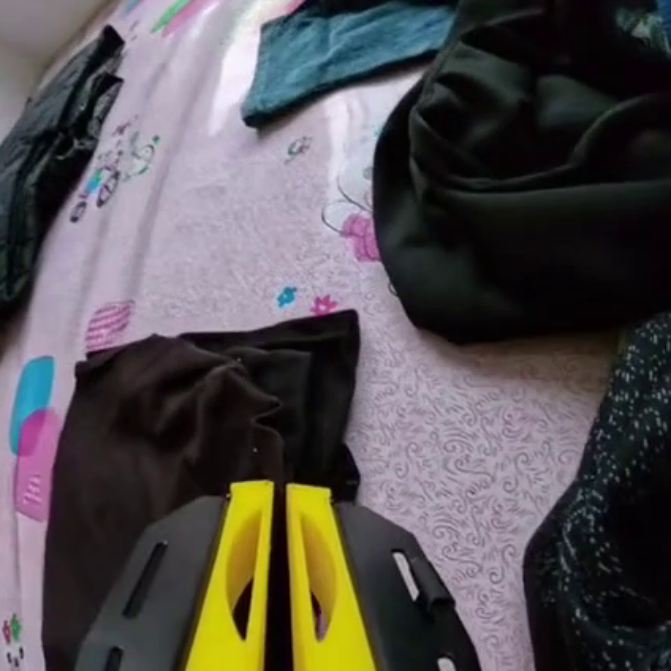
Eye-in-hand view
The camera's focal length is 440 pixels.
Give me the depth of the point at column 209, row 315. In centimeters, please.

39cm

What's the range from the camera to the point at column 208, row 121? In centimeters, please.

56cm

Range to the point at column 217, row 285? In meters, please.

0.40m

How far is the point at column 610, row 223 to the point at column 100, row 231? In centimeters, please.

65cm

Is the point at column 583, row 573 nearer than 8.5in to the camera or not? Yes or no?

yes

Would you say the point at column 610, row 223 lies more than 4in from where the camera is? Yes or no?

yes

